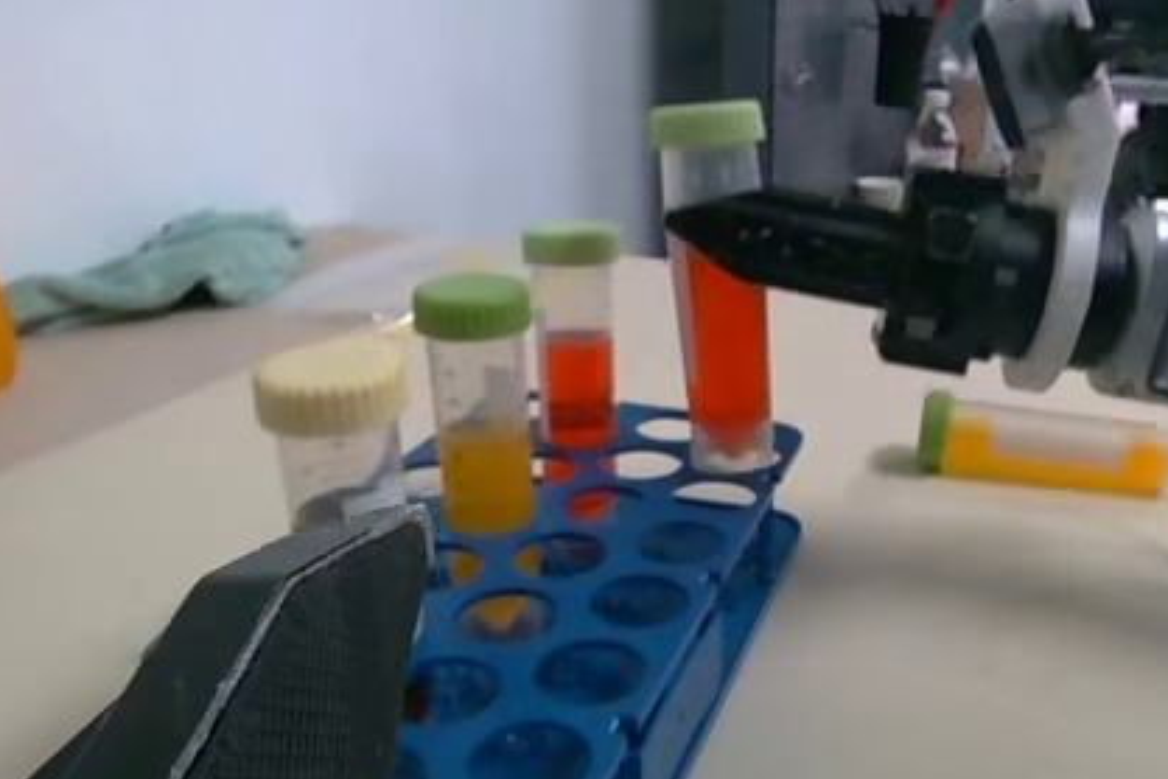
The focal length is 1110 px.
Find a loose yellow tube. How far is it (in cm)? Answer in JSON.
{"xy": [1046, 444], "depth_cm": 46.9}
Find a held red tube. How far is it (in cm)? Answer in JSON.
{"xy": [724, 290], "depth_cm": 35.5}
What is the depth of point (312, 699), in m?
0.075
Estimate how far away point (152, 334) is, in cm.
66.6
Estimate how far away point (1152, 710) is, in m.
0.322
